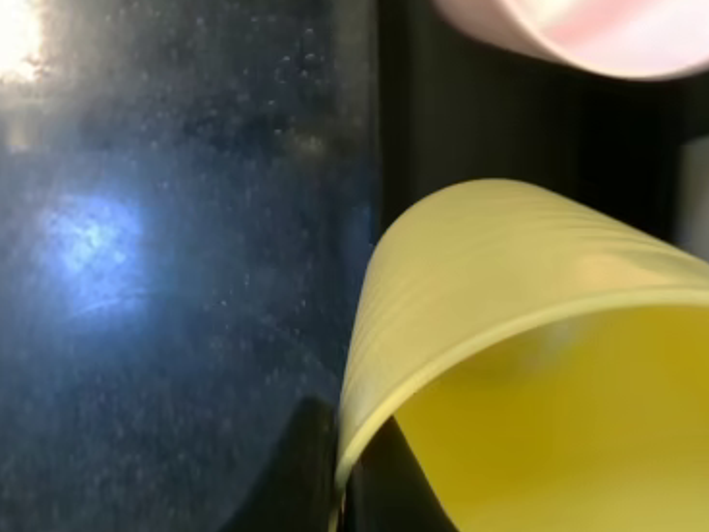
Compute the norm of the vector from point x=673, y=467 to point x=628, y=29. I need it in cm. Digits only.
10
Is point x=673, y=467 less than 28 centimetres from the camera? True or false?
True
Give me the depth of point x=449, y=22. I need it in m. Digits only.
0.21
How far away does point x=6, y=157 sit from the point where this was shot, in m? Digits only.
0.19
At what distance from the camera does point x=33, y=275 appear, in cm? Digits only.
21
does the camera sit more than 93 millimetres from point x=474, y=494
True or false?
True
